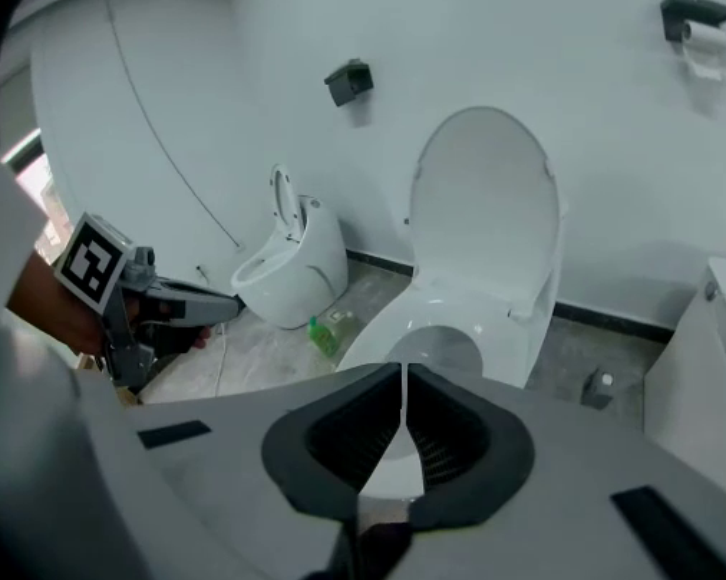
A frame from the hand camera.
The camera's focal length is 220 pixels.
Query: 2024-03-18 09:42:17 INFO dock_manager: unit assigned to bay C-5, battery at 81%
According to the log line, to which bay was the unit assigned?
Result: The unit was assigned to bay C-5.
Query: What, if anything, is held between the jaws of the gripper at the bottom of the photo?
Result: The gripper is not holding anything.
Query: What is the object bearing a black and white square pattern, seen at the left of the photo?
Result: A hand-held gripper device
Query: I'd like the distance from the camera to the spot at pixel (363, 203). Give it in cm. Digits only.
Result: 114.0
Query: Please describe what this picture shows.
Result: The picture shows a room with white toilets against pale walls, a green bottle on the grey floor, a hand holding a gripper device at the left, and another gripper's jaws in the foreground.
